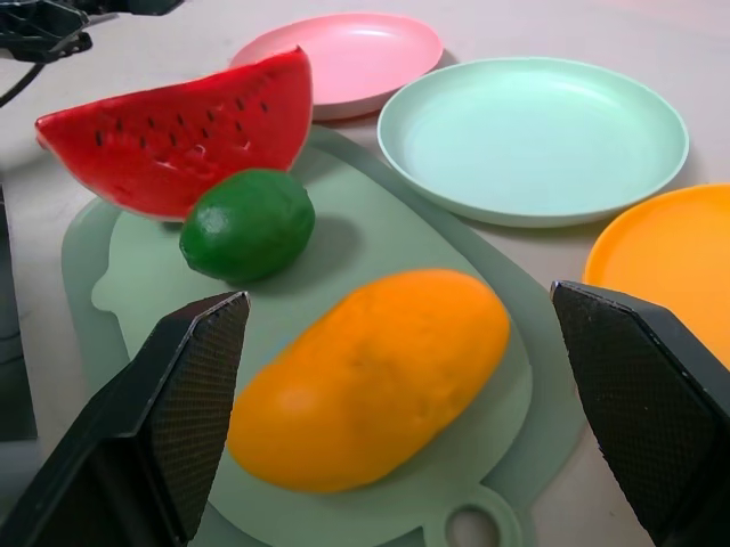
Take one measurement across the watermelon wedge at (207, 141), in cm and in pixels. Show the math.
True span ≈ 13.9 cm
Edges: (75, 177), (310, 115)
Span in the image = sqrt((310 - 75)^2 + (177 - 115)^2) = 243 px
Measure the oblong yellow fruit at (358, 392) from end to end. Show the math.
True span ≈ 10.7 cm
Edges: (261, 479), (483, 283)
Span in the image = sqrt((483 - 261)^2 + (479 - 283)^2) = 296 px
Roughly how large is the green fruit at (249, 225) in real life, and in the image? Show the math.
True span ≈ 6.7 cm
Edges: (185, 258), (307, 197)
Span in the image = sqrt((307 - 185)^2 + (258 - 197)^2) = 136 px
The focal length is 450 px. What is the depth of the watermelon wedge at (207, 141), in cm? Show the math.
Distance from the camera = focal length * true span / span in the image = 450 * 13.9 / 243 = 25.7 cm
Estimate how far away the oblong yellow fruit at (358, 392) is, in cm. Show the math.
Distance from the camera = focal length * true span / span in the image = 450 * 10.7 / 296 = 16.3 cm
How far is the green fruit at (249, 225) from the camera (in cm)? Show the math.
Distance from the camera = focal length * true span / span in the image = 450 * 6.7 / 136 = 22.2 cm
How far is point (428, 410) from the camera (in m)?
0.15
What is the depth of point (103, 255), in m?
0.28
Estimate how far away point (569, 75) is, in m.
0.34
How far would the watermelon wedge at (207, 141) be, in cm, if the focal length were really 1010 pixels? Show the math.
Distance from the camera = focal length * true span / span in the image = 1010 * 13.9 / 243 = 57.8 cm
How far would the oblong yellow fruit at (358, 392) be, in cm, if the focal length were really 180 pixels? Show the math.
Distance from the camera = focal length * true span / span in the image = 180 * 10.7 / 296 = 6.5 cm
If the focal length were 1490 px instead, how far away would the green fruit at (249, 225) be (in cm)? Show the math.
Distance from the camera = focal length * true span / span in the image = 1490 * 6.7 / 136 = 73.4 cm
